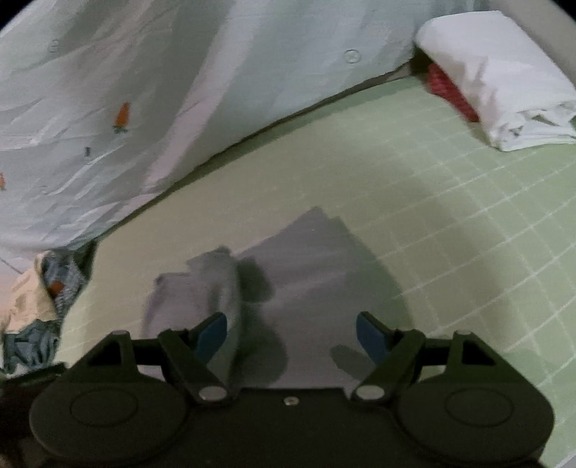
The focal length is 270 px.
The camera's distance to point (390, 273) comes out to 9.1 inches.
The gridded green sheet seen at (450, 223) appears at a camera distance of 9.3 inches.
The 3D distance between point (273, 82) and the gridded green sheet seen at (450, 223) comes to 13.6 inches.
